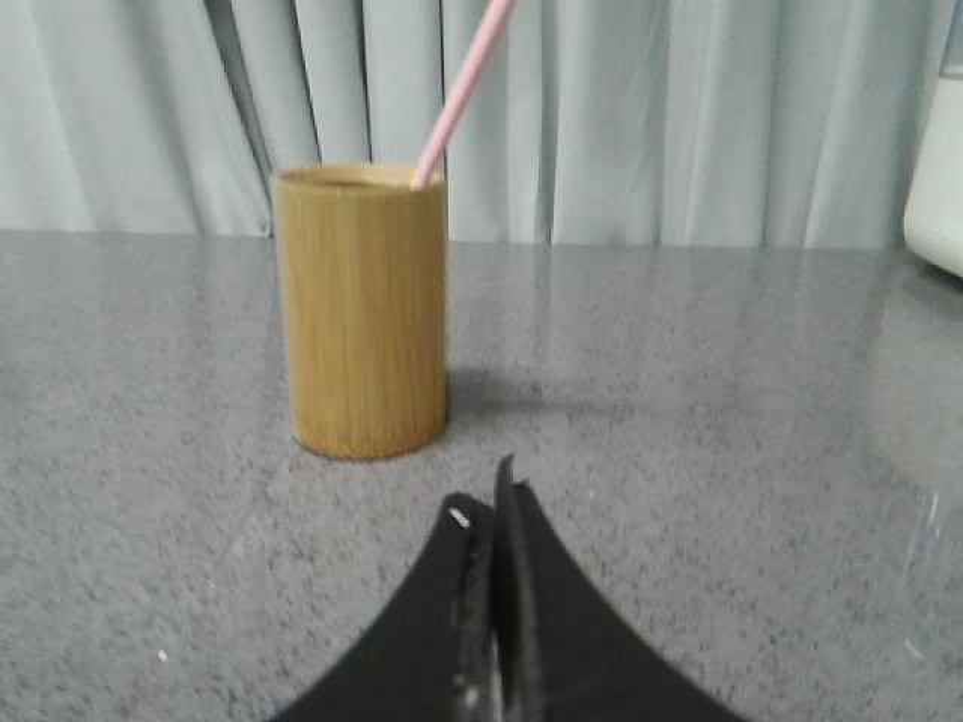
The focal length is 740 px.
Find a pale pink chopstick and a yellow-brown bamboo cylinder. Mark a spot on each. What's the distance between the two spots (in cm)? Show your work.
Pale pink chopstick: pixel (459, 89), depth ~ 32.1 cm
Yellow-brown bamboo cylinder: pixel (363, 307), depth ~ 33.4 cm
Gap in the image plane ~ 10.3 cm
Depth gap = 33.4 - 32.1 = 1.3 cm
Straight-line distance = sqrt(gap in the image plane**2 + depth gap**2) = sqrt(10.3**2 + 1.3**2) = 10.4 cm
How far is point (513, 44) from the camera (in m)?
0.696
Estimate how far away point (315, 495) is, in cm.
33.5
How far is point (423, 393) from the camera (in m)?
0.365
